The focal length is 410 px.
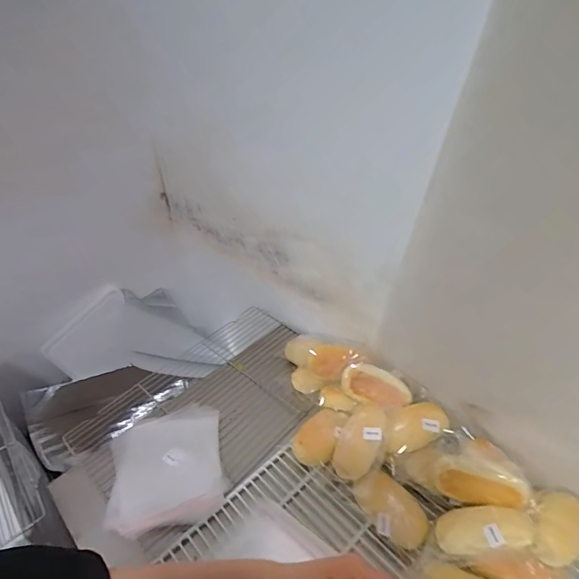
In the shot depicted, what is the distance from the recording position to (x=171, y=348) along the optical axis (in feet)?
3.62

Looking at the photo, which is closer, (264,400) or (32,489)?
(32,489)

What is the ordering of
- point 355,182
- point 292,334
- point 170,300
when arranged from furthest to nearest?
1. point 170,300
2. point 292,334
3. point 355,182

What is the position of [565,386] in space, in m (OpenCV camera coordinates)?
(0.354, 0.124, 0.521)

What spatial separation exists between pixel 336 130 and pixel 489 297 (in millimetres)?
374

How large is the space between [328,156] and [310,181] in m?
0.07

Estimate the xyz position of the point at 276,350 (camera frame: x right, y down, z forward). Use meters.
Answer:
(-0.031, 0.142, 0.950)

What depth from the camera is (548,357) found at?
520mm

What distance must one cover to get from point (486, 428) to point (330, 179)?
53.1 cm

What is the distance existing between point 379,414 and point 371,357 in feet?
0.34

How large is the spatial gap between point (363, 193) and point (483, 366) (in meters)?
0.46

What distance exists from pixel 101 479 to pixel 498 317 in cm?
69.5

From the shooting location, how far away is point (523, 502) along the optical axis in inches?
22.87

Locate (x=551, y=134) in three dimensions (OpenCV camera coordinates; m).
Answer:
(0.265, -0.157, 0.411)

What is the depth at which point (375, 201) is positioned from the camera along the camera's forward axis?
0.91 m

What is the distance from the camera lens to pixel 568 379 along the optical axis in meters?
0.52

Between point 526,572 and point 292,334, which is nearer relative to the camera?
point 526,572

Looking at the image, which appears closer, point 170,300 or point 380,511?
point 380,511

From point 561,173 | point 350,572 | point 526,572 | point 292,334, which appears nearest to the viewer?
point 350,572

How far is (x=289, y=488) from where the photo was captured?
2.323 feet

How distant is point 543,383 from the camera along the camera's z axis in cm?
53.4

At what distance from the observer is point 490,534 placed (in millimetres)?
543

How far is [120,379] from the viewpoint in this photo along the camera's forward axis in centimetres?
113.3
